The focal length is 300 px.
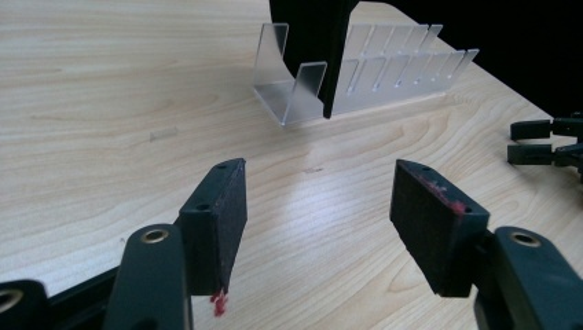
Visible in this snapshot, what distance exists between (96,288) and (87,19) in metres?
0.356

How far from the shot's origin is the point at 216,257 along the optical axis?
74 millimetres

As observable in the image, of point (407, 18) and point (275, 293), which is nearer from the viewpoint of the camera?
point (275, 293)

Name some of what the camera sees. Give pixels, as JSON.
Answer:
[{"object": "clear slotted rack", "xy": [358, 73]}]

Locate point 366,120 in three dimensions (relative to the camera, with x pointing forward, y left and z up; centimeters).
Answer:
(33.1, -8.3, 5.0)

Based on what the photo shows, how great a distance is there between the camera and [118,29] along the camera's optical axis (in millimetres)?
317

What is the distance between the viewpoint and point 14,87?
0.230 m

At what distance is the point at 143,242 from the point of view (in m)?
0.065

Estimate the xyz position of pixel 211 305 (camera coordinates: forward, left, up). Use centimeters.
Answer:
(16.9, 4.6, -8.0)

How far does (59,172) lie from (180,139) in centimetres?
8.2

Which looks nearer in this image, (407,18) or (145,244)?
(145,244)

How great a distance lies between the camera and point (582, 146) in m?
0.305

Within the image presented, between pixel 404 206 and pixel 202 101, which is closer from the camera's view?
pixel 404 206

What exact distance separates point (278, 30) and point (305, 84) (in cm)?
6.4

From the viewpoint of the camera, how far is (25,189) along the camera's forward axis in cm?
18.2

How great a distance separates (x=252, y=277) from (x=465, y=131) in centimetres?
32.8

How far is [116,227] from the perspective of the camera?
0.182 m

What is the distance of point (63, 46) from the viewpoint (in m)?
0.277
